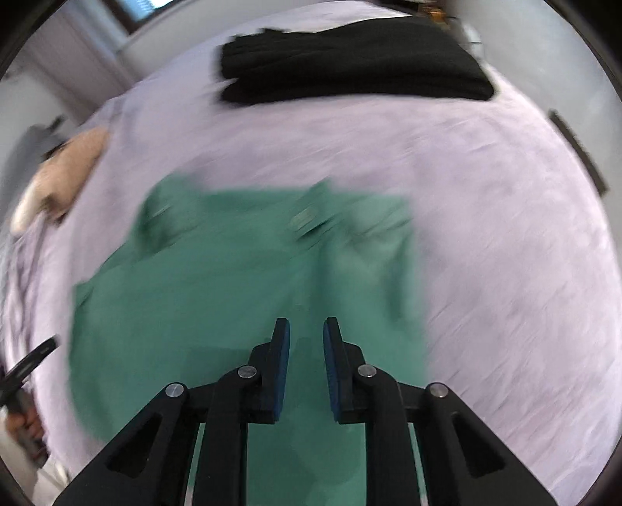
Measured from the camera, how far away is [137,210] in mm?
289

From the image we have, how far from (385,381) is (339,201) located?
0.160 meters

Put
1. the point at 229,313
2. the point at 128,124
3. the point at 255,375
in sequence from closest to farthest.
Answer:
the point at 255,375
the point at 229,313
the point at 128,124

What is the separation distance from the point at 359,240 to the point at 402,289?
52 millimetres

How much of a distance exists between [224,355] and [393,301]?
0.146 meters

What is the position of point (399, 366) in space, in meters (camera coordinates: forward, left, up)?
(0.153, -0.067, -0.074)

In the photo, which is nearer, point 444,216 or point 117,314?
point 444,216

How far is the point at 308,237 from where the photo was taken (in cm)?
19.8

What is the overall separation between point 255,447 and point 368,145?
30.0cm

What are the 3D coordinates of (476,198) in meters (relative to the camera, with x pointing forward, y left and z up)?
(0.172, -0.154, 0.060)

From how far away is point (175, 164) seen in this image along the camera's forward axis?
0.970 feet

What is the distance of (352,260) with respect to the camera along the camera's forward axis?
0.186 metres

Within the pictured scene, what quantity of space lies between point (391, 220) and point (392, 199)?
0.021 meters

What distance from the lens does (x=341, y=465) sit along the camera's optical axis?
0.447 ft

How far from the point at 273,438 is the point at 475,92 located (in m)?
0.463

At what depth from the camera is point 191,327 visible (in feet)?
0.674

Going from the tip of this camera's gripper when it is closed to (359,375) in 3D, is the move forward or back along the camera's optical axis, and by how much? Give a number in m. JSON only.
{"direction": "back", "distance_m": 0.053}

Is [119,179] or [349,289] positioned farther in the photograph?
[119,179]

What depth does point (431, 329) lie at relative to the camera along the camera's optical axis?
15.5cm

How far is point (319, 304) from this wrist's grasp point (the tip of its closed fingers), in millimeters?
53

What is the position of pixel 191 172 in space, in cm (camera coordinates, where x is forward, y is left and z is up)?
(27.5, 15.3, 12.1)

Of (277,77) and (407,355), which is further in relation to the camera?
(277,77)

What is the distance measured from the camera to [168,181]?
283 mm

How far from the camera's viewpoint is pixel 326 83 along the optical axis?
0.259m

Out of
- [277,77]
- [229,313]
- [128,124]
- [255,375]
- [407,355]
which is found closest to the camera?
[255,375]

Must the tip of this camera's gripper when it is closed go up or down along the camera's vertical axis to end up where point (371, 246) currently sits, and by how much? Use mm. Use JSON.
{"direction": "up", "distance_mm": 51}

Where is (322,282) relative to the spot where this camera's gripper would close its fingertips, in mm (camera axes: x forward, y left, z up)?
(57, -11, 22)
